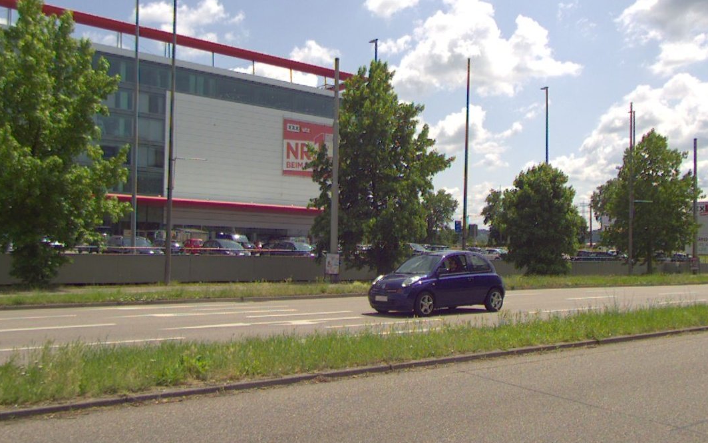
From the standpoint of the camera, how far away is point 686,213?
46045 mm

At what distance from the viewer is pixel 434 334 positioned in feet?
30.3

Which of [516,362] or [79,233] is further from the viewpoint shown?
[79,233]

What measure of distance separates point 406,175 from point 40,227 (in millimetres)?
15754

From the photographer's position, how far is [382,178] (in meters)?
31.2

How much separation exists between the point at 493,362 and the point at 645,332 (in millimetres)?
4237

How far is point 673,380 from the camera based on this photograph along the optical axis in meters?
6.97

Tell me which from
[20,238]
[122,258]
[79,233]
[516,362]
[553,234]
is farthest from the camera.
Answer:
[553,234]

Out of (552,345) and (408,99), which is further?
(408,99)

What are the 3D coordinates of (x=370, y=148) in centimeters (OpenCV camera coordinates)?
(74, -325, 3067)

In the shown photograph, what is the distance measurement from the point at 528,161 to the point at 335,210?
660 inches

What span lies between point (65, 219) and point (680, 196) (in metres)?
41.3

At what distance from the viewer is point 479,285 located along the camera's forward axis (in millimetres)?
16534

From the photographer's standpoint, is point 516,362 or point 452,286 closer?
point 516,362

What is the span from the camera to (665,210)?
46.9m

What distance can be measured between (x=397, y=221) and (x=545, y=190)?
13.6m

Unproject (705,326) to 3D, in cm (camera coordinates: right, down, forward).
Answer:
(610, 175, 1158)

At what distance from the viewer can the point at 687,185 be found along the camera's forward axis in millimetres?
47301

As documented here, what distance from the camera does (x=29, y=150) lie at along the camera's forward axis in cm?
2312

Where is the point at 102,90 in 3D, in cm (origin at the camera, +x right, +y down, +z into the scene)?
(-899, -447, 2313)

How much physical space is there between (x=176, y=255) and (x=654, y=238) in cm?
3366

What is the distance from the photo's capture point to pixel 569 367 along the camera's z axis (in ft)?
24.9

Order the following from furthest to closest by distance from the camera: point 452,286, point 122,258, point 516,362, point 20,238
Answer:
point 122,258, point 20,238, point 452,286, point 516,362
